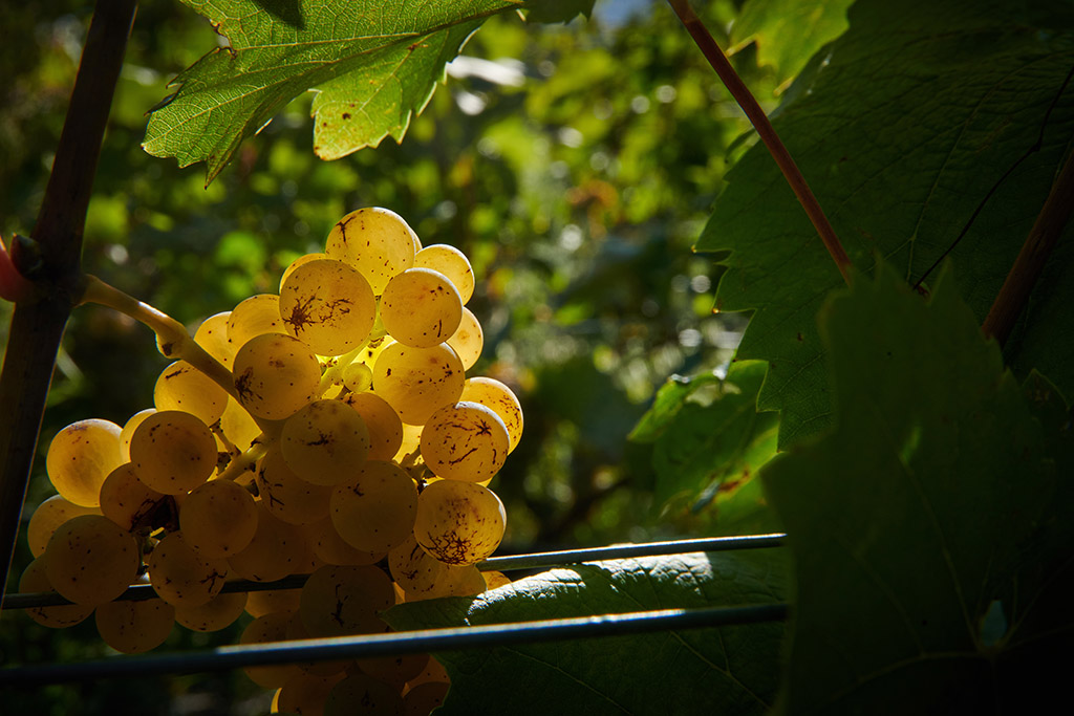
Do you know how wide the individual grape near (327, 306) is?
1.4cm
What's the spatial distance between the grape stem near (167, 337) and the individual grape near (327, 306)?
2.3cm
